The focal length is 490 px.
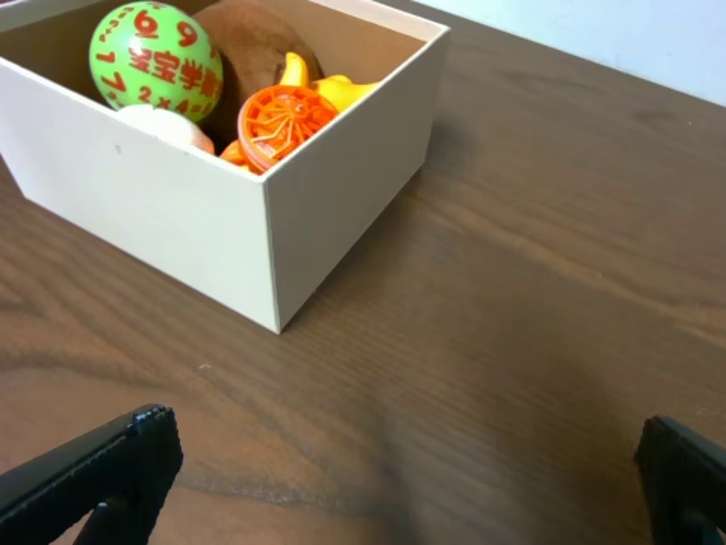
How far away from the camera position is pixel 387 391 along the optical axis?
0.790 feet

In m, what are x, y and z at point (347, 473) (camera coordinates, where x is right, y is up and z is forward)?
(-0.006, -0.087, 0.214)

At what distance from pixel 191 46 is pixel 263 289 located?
5.45 inches

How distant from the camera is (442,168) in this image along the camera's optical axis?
0.36 m

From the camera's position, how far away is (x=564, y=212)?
0.34m

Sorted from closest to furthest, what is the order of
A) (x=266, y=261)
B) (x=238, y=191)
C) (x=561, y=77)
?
1. (x=238, y=191)
2. (x=266, y=261)
3. (x=561, y=77)

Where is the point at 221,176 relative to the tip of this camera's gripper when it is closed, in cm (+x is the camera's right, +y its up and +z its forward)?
(-6.2, 7.1, 9.9)

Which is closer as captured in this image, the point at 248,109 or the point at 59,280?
the point at 248,109

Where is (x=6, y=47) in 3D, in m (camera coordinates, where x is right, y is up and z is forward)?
(-0.177, 0.112, 0.259)

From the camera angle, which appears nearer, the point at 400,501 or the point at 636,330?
the point at 400,501

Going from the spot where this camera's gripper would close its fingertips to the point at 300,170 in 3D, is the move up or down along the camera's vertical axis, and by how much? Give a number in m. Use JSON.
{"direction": "up", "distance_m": 0.076}

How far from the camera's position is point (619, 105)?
1.506 ft

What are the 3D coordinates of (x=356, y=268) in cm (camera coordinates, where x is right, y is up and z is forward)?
(-0.3, 0.2, 29.2)

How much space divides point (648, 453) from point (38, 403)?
24.0cm

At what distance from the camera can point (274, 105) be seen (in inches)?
9.40

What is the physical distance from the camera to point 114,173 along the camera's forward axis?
23.5cm

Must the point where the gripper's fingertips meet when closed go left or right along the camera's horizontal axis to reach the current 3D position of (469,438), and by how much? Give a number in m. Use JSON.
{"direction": "right", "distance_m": 0.043}

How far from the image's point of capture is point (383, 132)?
26.7 cm

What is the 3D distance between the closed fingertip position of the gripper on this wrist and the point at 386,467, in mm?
132

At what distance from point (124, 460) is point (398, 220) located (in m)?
0.26

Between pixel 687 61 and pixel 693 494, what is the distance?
559 millimetres

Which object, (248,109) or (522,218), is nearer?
(248,109)

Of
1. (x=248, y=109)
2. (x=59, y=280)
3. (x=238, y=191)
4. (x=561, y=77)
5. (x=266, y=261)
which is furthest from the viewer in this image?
(x=561, y=77)

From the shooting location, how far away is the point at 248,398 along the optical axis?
0.765ft

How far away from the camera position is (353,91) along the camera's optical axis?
30.6cm

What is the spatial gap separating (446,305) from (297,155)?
5.06 inches

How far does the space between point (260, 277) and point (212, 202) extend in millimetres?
41
